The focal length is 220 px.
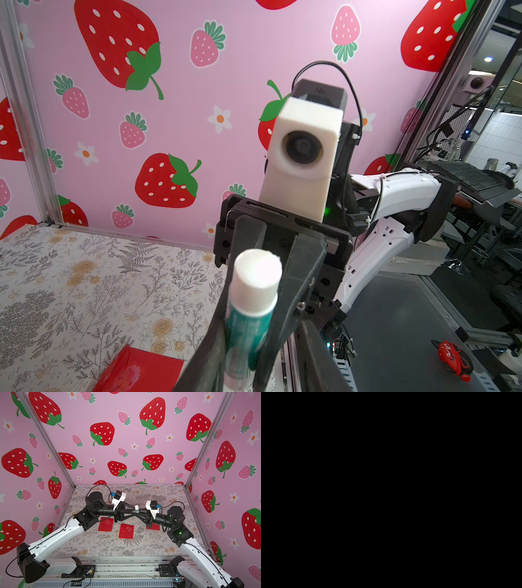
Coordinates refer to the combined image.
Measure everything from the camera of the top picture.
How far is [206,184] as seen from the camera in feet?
2.102

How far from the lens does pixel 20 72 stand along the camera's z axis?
51.6 centimetres

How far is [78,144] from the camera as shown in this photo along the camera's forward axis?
597 mm

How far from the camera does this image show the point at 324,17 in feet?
1.562

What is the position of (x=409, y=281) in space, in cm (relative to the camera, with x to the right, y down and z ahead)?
(50.8, 27.5, 72.0)

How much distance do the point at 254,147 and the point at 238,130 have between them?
5.9 cm

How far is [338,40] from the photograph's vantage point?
49.2 cm

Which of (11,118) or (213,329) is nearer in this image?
(213,329)

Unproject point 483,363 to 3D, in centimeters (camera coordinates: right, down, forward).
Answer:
(55.5, 38.8, 51.0)

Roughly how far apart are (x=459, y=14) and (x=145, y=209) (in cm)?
90.5

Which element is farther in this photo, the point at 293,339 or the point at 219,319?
the point at 293,339

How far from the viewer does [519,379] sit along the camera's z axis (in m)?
0.476

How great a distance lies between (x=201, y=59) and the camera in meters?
0.512

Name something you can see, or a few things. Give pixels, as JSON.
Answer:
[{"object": "dim workshop", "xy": [521, 152]}]

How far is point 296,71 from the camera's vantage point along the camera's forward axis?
0.517m

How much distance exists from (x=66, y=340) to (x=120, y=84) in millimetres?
513

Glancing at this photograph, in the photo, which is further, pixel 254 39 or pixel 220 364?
pixel 254 39

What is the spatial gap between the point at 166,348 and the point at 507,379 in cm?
75.2
